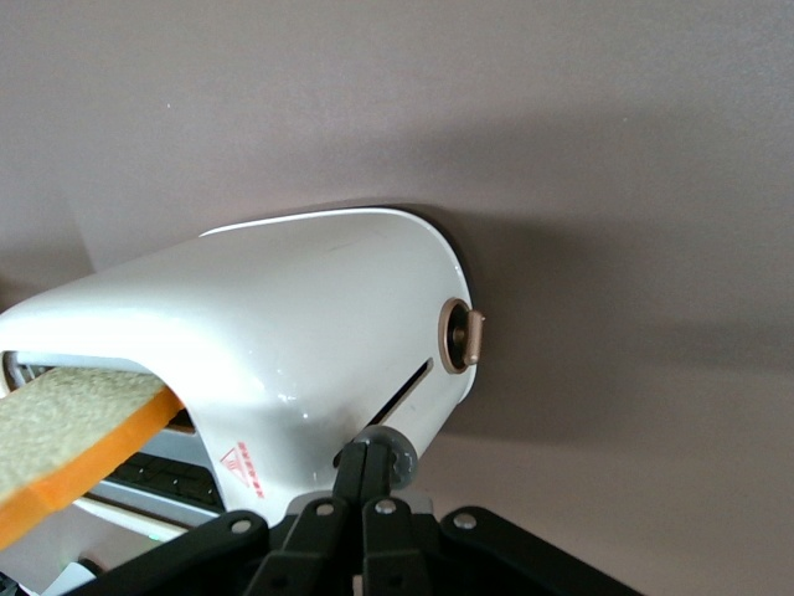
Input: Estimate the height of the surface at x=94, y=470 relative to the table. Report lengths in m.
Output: 0.184m
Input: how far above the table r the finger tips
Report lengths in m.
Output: 0.151m
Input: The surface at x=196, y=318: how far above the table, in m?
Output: 0.153m
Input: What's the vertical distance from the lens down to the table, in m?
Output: 0.255m
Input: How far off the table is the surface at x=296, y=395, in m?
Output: 0.152m
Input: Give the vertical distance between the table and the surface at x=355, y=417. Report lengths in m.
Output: 0.135m
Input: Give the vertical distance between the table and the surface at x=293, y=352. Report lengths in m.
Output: 0.143m
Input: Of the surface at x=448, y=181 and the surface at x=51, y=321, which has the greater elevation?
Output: the surface at x=51, y=321
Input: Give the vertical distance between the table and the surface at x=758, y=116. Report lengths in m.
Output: 0.000m
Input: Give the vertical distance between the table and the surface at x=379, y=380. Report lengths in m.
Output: 0.115m
